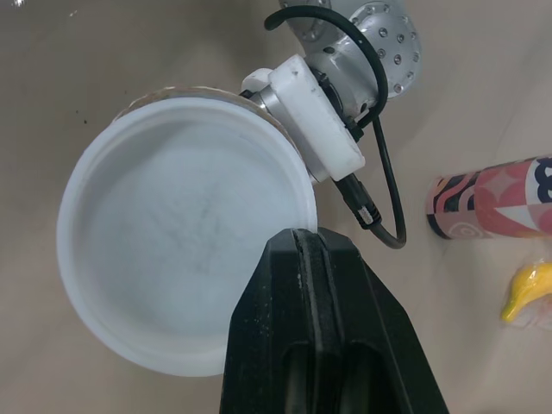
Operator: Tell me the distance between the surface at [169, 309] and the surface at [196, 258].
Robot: 17 millimeters
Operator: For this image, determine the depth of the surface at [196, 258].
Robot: 106 millimeters
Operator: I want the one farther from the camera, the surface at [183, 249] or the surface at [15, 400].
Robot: the surface at [15, 400]
